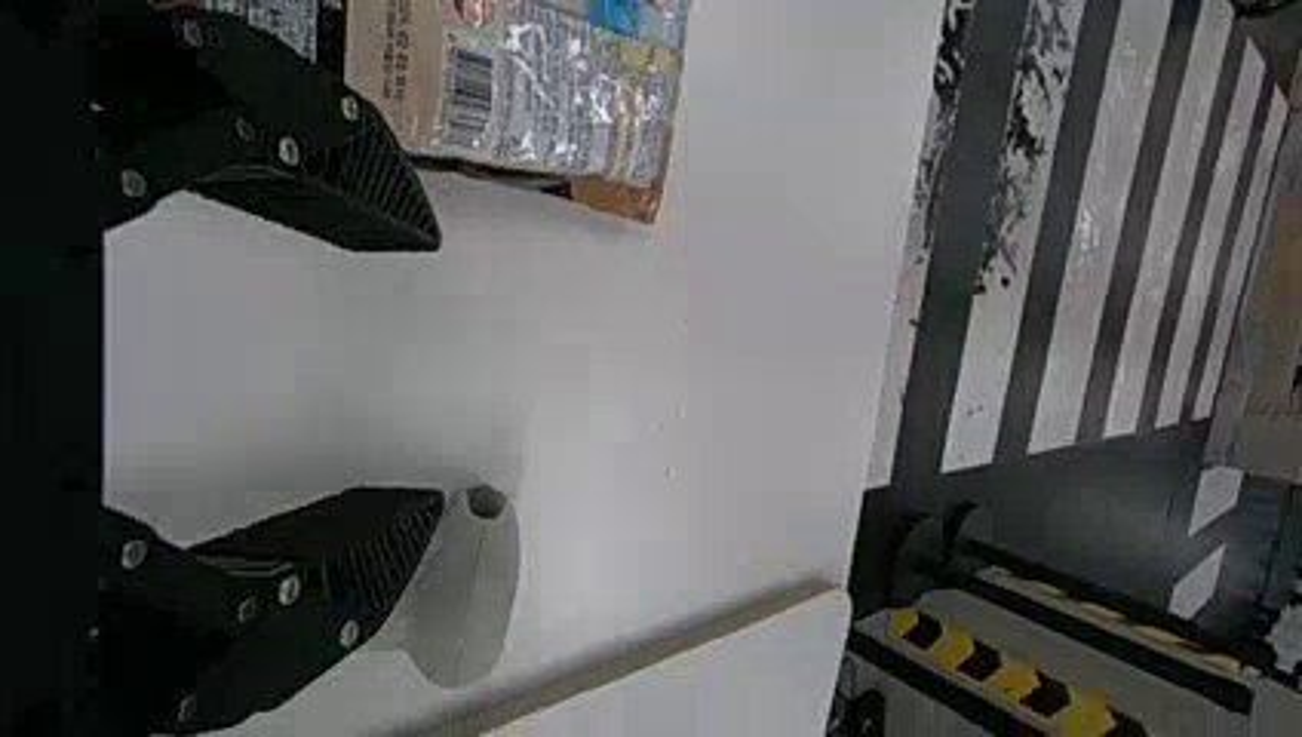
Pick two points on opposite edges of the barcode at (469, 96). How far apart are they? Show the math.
Real span ≈ 3.3 cm
Opposite edges: (469, 50), (469, 148)
Apparent span = 148 - 50 = 98 px
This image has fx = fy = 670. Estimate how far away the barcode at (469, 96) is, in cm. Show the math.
Depth = focal length * real span / apparent span = 670 * 3.3 / 98 = 22.6 cm
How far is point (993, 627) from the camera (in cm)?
212.9
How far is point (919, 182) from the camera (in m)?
1.856
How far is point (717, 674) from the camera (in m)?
0.429
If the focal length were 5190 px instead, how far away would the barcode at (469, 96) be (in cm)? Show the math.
Depth = focal length * real span / apparent span = 5190 * 3.3 / 98 = 174.8 cm
